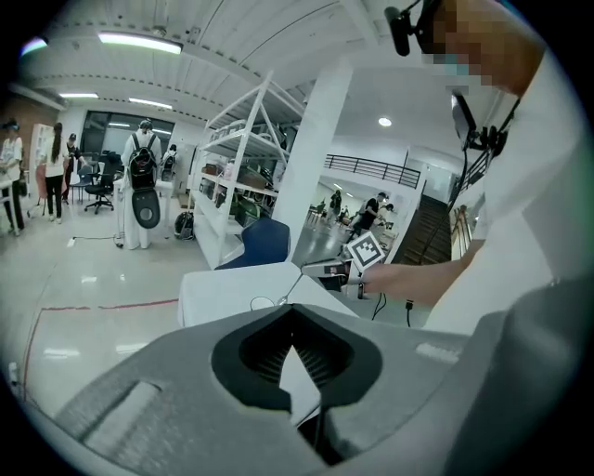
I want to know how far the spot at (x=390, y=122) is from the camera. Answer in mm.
Maybe 4146 mm.
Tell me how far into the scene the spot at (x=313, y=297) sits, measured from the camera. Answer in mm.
Somewhere near 658 mm.
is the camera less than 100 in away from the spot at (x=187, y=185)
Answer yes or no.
No
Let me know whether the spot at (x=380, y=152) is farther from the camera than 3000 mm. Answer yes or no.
Yes
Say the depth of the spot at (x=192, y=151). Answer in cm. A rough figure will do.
Looks like 383 cm.
